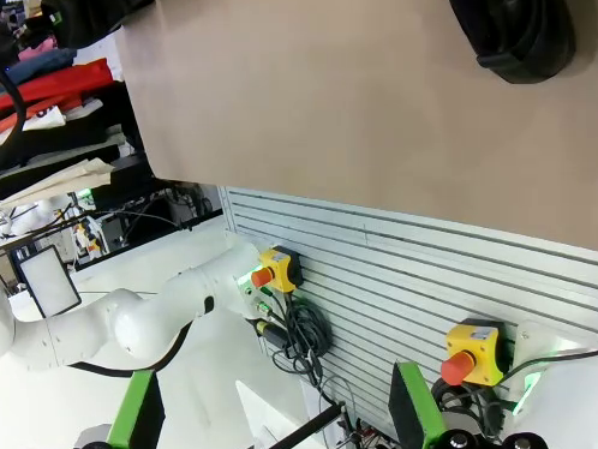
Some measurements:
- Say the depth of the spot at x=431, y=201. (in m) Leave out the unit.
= 0.439
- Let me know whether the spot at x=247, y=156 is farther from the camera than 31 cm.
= Yes
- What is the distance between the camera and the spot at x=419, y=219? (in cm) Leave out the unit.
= 63.6
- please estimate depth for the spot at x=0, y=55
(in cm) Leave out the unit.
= 62.2
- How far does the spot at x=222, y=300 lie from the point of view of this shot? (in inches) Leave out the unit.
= 39.3
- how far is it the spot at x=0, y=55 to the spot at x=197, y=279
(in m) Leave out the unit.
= 0.643
